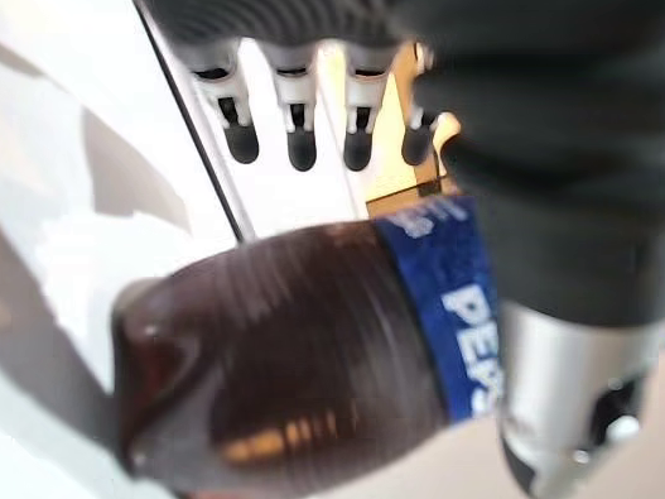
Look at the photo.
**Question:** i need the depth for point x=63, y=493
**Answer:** The camera is separated from point x=63, y=493 by 6.9cm.

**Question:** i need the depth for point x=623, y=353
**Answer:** The camera is separated from point x=623, y=353 by 5.9cm.

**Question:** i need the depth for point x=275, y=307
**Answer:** The camera is separated from point x=275, y=307 by 8.9cm.

